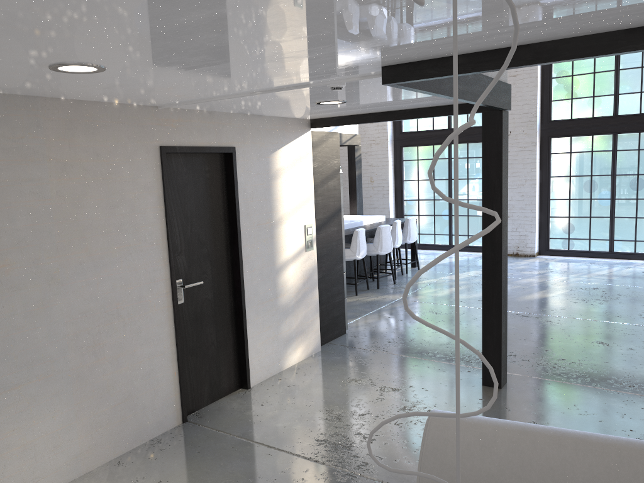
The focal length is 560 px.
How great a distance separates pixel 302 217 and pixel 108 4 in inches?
149

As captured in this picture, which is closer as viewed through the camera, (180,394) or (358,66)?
(358,66)

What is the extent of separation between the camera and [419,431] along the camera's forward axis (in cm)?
385

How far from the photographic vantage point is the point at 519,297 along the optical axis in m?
7.48

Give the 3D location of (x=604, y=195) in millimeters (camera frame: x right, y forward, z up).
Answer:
(5048, 9980, 981)

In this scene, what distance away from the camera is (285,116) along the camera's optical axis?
492 centimetres

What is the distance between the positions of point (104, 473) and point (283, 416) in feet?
4.21

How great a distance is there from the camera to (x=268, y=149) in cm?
481

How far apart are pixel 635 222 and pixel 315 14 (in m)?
9.77

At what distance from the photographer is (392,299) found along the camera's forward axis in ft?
25.2

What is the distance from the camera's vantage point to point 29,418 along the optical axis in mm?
3164

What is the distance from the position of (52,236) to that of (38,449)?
48.5 inches

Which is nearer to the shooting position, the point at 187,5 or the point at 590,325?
the point at 187,5

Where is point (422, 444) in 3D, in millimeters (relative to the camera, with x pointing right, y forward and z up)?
(409, 2273, -791)

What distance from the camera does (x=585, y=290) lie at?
771 centimetres

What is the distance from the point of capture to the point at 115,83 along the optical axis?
2.80 m

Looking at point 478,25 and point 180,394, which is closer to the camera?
point 478,25

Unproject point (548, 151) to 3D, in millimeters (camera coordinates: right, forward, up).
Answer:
(4189, 10332, 1820)

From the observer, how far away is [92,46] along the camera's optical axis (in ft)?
6.53

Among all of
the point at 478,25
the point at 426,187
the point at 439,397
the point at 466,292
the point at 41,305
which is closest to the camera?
the point at 478,25

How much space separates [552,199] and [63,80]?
31.4ft

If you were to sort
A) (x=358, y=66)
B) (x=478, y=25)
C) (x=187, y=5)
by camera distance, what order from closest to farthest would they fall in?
(x=187, y=5)
(x=478, y=25)
(x=358, y=66)

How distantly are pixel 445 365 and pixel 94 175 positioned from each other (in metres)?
3.36
